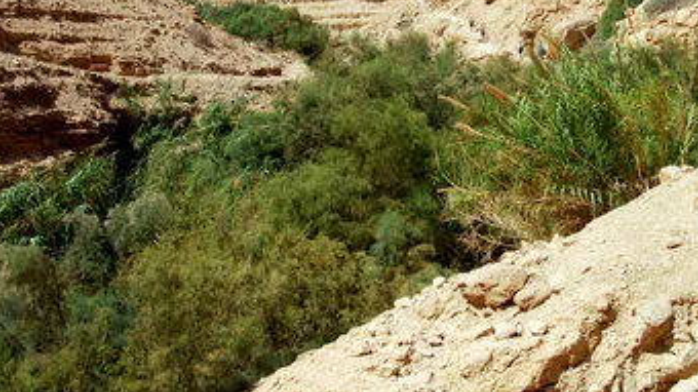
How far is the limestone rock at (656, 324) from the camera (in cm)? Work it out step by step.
Edge pixels: (656, 298), (656, 345)
Physical span ≈ 25.2 cm
Apparent span = 345 - 298 = 47 px
Focal length ≈ 950 px
Depth = focal length * physical span / apparent span = 950 * 25.2 / 47 = 509.4 cm
